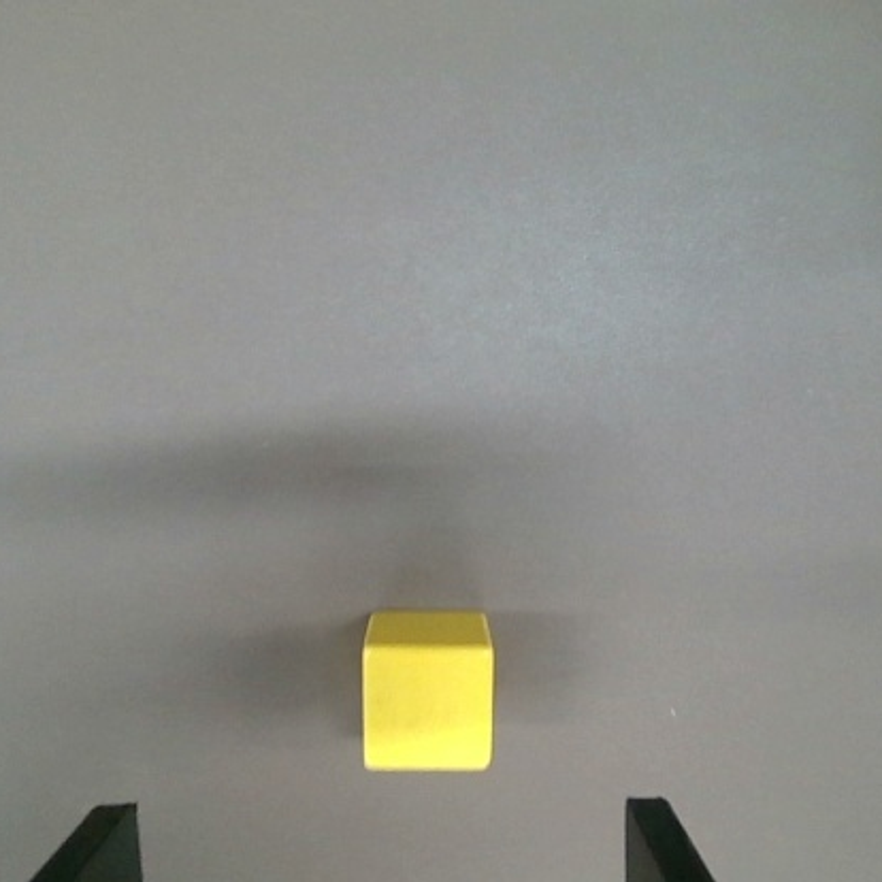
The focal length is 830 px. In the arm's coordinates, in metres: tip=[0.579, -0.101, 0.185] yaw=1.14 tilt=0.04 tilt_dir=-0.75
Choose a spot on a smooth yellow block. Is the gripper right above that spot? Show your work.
Smooth yellow block: pixel (425, 659)
Where the gripper would land: (414, 582)
Gap right in the image ≈ 0.005 m
Gap up in the image ≈ -0.019 m
Image right, in the arm's axes = (cos(yaw), sin(yaw)) = (cos(1.14), sin(1.14)) = (0.418, 0.909)
Image up, in the arm's axes = (-sin(yaw), cos(yaw)) = (-0.909, 0.418)
Move = gap right * image right + gap up * image up = 0.005 * (0.418, 0.909) + (-0.019) * (-0.909, 0.418) = (0.019, -0.003) m
Target = tip + move = (0.579, -0.101) + (0.019, -0.003) = (0.598, -0.104) m
Length of the move = sqrt(0.019^2 + (-0.003)^2) = 0.019 m
Lined up (within 0.02 m)? 0.019 < 0.02, so yes
